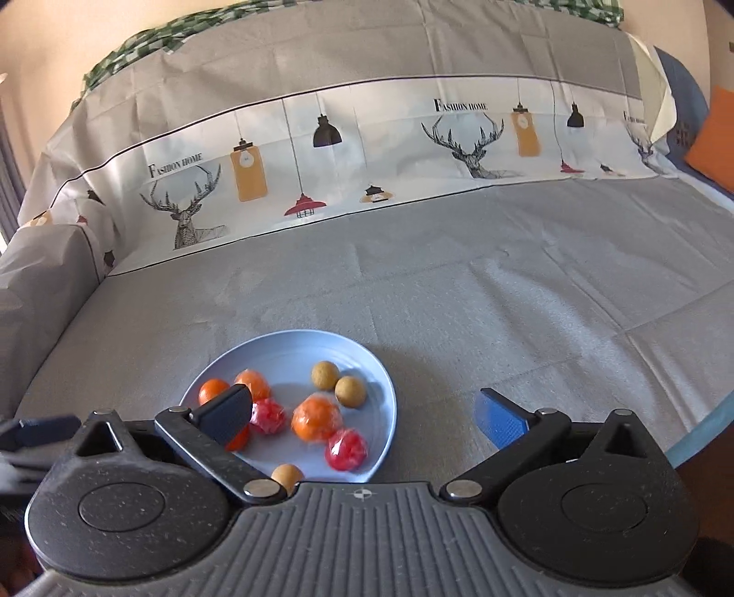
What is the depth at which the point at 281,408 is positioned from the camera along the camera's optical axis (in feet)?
0.891

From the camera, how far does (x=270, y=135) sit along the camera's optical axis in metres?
0.607

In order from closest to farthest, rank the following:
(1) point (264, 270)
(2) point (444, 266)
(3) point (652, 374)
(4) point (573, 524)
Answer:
1. (4) point (573, 524)
2. (3) point (652, 374)
3. (2) point (444, 266)
4. (1) point (264, 270)

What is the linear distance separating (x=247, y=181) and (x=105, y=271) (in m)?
0.362

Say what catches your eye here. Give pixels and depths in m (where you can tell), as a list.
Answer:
- red fruit (347,449): 0.233 m
- plate (293,342): 0.342 m
- grey bed sheet (458,299): 0.383 m
- small tan fruit (286,475): 0.210 m
- orange cushion (714,137)

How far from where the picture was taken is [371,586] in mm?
36

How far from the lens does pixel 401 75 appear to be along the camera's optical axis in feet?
1.918

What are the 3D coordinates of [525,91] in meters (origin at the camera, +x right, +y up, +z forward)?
(0.369, 0.495, 0.610)

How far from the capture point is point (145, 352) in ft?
1.259

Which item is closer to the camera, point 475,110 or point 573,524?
point 573,524

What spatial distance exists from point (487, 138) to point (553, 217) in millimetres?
271

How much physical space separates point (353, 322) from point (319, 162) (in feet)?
1.339

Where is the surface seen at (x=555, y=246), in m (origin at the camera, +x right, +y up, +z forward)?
(0.276, 0.089, 0.436)

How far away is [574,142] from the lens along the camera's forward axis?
0.663m

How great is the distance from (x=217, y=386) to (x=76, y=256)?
0.452 metres

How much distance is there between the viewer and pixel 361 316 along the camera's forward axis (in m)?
0.385

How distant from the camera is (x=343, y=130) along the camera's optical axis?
0.621 metres

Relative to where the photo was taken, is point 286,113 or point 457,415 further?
point 286,113
